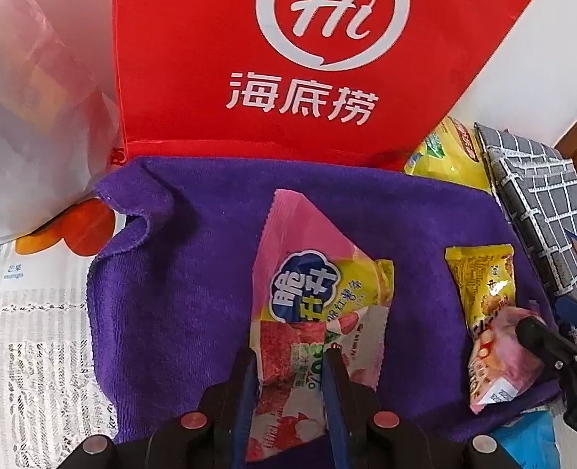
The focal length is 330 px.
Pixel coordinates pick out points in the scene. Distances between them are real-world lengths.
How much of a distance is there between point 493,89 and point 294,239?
1.234 feet

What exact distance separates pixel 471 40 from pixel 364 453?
224 millimetres

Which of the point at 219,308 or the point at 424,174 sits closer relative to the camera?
the point at 219,308

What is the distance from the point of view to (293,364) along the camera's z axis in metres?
0.121

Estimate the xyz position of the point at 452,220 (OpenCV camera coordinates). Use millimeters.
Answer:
(154, -17, 281)

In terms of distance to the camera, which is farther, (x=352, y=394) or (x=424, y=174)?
(x=424, y=174)

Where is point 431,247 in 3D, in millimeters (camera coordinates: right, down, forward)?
(124, 8, 264)

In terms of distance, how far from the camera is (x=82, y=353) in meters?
0.153

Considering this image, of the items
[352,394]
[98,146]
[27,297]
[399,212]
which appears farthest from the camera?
[399,212]

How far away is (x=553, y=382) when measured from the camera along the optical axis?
184 millimetres

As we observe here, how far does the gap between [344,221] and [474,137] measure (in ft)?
0.764

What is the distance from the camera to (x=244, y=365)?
9.6 cm

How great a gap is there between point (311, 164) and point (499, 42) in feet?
0.544

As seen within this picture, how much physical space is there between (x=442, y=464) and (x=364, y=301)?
0.093 meters

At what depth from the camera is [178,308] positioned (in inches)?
7.02

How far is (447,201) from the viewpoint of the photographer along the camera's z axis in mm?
281

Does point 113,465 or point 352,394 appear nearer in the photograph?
point 113,465

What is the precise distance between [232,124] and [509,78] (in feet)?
1.231

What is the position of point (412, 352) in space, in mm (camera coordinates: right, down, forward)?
(87, 80, 205)

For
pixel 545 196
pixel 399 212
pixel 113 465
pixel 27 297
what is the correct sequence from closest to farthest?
1. pixel 113 465
2. pixel 27 297
3. pixel 399 212
4. pixel 545 196

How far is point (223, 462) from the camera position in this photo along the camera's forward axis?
0.195ft

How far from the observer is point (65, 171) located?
177 mm

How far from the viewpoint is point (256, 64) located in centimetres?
16.7
